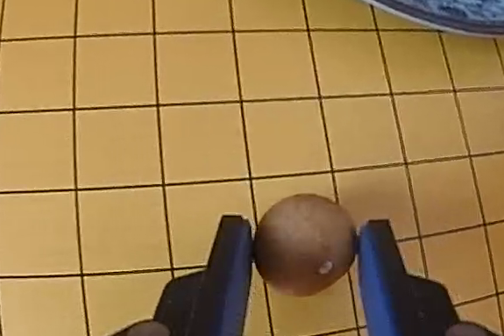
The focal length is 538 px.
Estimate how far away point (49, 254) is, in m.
0.123
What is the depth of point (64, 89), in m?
0.140
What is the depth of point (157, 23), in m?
0.155
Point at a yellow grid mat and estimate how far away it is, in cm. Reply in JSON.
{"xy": [60, 112], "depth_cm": 13.8}
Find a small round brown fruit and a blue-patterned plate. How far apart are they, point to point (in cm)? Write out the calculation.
Small round brown fruit: at (305, 243), depth ≈ 11.3 cm
Blue-patterned plate: at (498, 14), depth ≈ 17.3 cm
Offset in the image plane ≈ 8.9 cm
Depth offset = 17.3 − 11.3 = 6.0 cm
Distance = √(offset in the image plane² + depth offset²) = √(8.9² + 6.0²) = 10.7 cm
